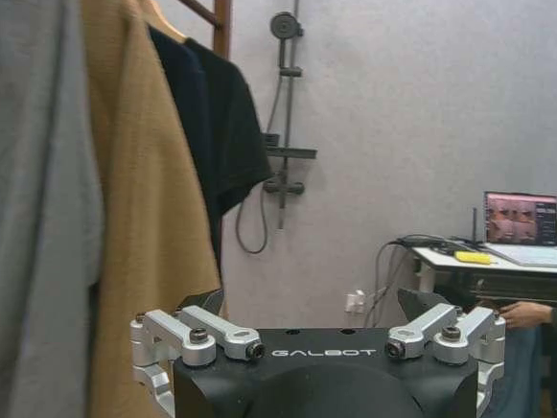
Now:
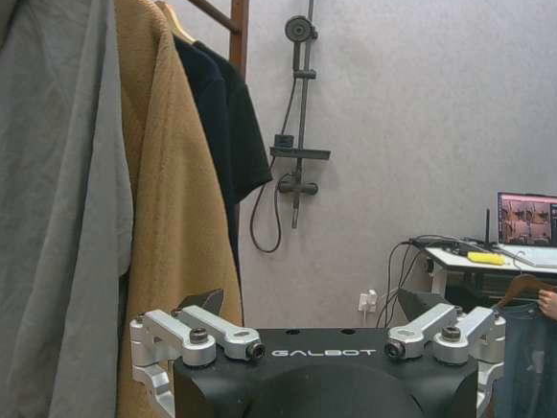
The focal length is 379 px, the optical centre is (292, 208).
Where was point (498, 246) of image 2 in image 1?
[484, 246]
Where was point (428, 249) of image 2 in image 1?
[415, 249]
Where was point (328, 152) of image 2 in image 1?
[314, 151]
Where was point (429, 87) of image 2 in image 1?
[416, 86]
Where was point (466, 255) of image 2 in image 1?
[454, 255]
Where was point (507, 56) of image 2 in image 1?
[493, 55]
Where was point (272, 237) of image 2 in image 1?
[258, 238]
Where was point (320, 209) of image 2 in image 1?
[307, 209]
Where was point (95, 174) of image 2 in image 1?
[56, 175]
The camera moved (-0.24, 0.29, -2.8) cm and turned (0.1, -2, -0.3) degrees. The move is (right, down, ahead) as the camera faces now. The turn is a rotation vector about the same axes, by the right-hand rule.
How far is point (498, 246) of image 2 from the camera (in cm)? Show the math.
In image 1: (484, 246)
Lens distortion: small
With the camera's turn undone = (484, 246) rotated by (-0.1, 2, 0.3) degrees = (501, 248)
Shift in x = 501 − 498 = 3 px, too small to triangulate
Depth by eye ≈ 161.7 cm
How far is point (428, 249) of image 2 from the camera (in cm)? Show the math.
In image 1: (415, 249)
Lens distortion: small
With the camera's turn undone = (415, 249) rotated by (-0.1, 2, 0.3) degrees = (430, 251)
Shift in x = 430 − 428 = 2 px, too small to triangulate
Depth by eye ≈ 156.4 cm
